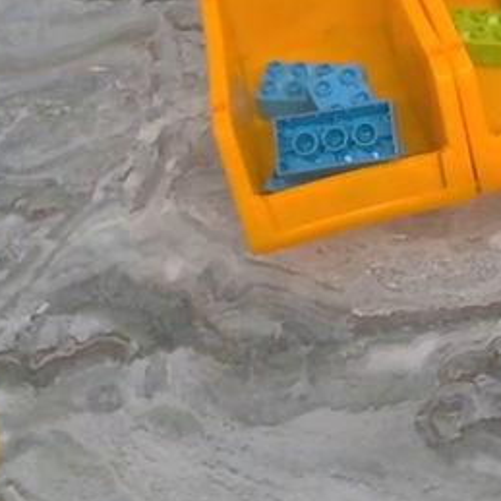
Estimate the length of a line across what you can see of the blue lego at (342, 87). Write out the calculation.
Real span ≈ 3.4 cm
Opposite edges: (310, 87), (370, 87)
Apparent span = 370 - 310 = 60 px
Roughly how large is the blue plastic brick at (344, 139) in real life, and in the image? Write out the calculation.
Real span ≈ 6.5 cm
Opposite edges: (277, 150), (395, 131)
Apparent span = sqrt((395 - 277)^2 + (150 - 131)^2) = 120 px
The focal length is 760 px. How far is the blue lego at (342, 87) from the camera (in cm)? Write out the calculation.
Distance from the camera = focal length * real span / apparent span = 760 * 3.4 / 60 = 43.1 cm
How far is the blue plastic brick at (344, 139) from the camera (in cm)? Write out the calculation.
Distance from the camera = focal length * real span / apparent span = 760 * 6.5 / 120 = 41.2 cm
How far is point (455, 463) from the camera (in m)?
0.332
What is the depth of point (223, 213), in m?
0.436
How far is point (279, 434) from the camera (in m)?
0.350
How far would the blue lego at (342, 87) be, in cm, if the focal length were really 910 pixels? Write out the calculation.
Distance from the camera = focal length * real span / apparent span = 910 * 3.4 / 60 = 51.6 cm
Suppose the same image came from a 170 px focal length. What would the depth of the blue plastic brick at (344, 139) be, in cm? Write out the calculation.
Distance from the camera = focal length * real span / apparent span = 170 * 6.5 / 120 = 9.2 cm
